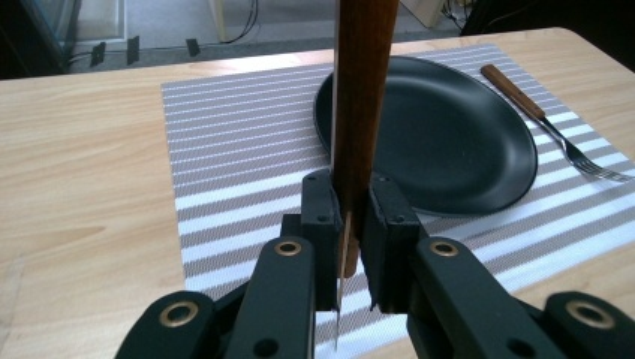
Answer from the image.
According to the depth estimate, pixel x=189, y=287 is 217 millimeters from the camera.
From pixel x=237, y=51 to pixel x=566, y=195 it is 1459 millimeters.
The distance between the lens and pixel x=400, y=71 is 361 millimeters.
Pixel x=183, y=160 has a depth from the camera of 280 millimeters.
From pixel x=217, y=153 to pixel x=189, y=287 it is 120 millimeters.
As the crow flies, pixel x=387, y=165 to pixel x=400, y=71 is 130 millimeters.
